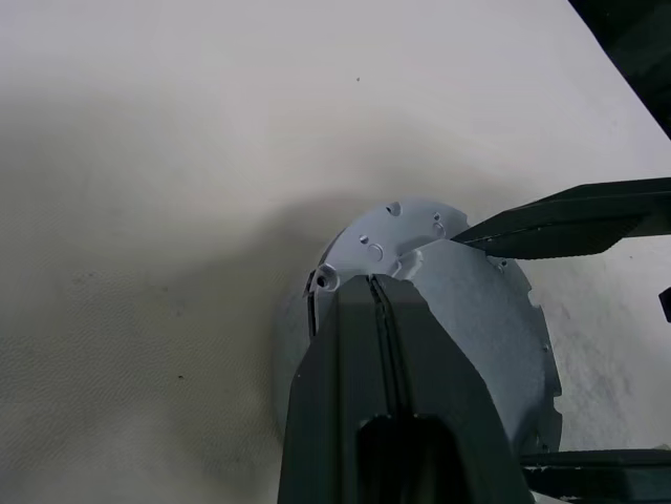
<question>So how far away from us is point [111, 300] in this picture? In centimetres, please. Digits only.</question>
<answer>10.9</answer>
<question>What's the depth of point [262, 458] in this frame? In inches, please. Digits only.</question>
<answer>4.4</answer>
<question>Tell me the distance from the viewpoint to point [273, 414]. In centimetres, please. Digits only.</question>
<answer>11.7</answer>
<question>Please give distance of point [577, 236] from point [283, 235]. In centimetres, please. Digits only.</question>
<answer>9.4</answer>
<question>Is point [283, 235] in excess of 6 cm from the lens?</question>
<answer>yes</answer>
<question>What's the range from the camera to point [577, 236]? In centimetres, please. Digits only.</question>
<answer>12.6</answer>
